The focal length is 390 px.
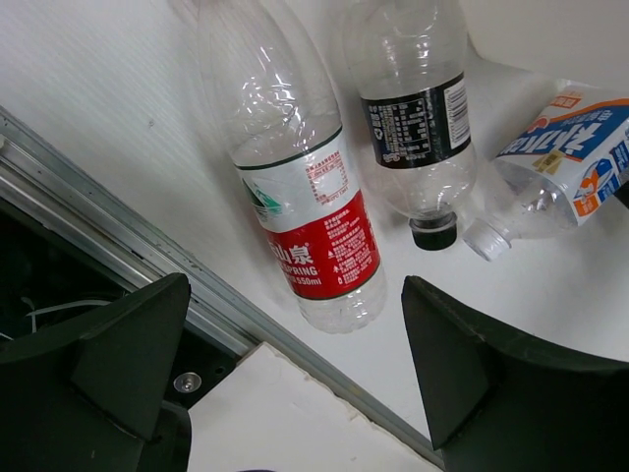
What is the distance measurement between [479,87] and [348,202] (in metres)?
0.14

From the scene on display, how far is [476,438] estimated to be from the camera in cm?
8.4

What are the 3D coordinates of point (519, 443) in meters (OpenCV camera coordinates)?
(0.038, 0.037, 0.069)

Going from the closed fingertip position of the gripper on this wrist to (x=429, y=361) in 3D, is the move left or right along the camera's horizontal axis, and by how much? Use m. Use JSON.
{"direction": "right", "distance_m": 0.042}

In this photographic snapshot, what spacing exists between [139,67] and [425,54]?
0.15 metres

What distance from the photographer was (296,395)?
13.17 inches

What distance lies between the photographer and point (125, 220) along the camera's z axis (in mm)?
233

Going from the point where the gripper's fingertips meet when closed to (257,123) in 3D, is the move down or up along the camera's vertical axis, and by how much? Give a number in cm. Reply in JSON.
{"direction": "up", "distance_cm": 7.1}

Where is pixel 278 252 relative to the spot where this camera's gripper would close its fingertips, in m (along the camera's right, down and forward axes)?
(-0.011, -0.010, 0.074)

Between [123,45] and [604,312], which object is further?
[604,312]

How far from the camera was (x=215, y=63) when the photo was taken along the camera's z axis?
0.574 ft

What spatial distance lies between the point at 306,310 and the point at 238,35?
6.19 inches

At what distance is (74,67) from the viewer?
19.3 centimetres

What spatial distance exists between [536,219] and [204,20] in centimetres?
25.1

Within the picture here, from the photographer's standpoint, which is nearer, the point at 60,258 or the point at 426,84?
the point at 426,84

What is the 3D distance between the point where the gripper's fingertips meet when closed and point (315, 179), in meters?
0.06

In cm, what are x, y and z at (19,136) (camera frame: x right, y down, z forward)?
(-15.0, -5.4, 19.9)

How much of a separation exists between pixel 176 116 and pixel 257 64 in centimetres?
6.7

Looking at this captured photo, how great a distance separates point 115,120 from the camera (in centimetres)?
20.8

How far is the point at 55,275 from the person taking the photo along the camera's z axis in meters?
0.23

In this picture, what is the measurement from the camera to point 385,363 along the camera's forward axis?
357mm

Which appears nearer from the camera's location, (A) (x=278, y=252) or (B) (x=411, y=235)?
(A) (x=278, y=252)

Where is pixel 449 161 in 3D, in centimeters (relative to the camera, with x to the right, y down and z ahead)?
(7.9, -4.3, 21.3)

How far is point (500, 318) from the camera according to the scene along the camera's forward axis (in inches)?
14.86

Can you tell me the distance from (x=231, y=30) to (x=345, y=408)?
324mm

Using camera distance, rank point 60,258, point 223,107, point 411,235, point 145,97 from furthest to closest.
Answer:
1. point 411,235
2. point 60,258
3. point 145,97
4. point 223,107

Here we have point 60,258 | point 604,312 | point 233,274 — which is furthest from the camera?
point 604,312
